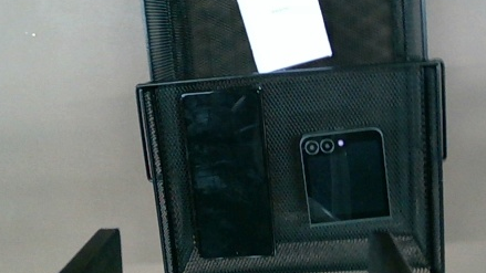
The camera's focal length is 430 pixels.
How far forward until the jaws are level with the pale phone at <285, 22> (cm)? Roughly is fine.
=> 26 cm.
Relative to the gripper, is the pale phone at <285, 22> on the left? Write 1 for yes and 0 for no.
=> 0
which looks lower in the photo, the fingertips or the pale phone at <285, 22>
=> The fingertips.
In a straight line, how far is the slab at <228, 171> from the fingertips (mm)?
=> 220 mm.
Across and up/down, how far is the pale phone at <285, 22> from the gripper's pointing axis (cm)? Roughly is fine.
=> Right by 2 cm / up by 9 cm.
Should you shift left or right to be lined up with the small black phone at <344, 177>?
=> Right.
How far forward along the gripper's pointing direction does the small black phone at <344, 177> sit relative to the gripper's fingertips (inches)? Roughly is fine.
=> 8 in.
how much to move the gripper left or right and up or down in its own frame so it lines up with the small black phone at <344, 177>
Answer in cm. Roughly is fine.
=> Right by 7 cm / down by 4 cm.
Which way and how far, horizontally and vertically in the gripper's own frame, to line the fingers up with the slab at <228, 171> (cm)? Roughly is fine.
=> Left by 3 cm / down by 4 cm.
